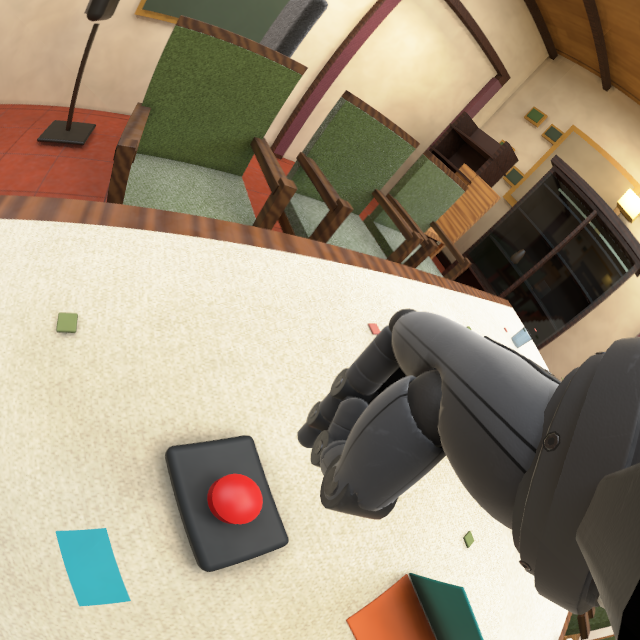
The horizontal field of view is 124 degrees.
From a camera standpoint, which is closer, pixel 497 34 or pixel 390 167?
pixel 390 167

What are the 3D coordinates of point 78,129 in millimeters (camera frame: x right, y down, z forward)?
(-1804, -1423, 1359)

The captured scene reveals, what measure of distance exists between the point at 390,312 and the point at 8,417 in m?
0.644

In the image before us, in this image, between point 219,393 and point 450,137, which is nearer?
point 219,393

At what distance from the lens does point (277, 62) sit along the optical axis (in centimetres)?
78.4

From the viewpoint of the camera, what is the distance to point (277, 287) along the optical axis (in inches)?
18.19

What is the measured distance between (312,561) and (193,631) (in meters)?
0.144

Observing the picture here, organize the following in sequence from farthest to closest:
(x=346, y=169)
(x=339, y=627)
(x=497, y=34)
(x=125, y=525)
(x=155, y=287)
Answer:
(x=497, y=34) → (x=346, y=169) → (x=155, y=287) → (x=339, y=627) → (x=125, y=525)

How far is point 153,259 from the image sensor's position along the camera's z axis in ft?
1.156

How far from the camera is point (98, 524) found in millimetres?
156

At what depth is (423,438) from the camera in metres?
0.077

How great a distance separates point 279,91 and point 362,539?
130.4cm

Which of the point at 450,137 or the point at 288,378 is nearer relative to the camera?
the point at 288,378

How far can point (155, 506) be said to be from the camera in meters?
0.197

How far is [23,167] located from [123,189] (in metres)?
1.463

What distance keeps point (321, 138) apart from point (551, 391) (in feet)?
4.483

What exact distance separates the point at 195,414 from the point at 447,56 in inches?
161.53

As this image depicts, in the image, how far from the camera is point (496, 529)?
0.400m

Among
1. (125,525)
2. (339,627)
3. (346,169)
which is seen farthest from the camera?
(346,169)

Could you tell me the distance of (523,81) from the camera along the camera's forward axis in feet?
8.629

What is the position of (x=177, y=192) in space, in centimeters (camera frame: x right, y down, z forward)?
(-49.2, -44.0, 87.9)

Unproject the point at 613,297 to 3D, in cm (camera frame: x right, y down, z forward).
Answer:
(330.4, -25.3, 216.6)

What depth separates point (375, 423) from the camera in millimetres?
86
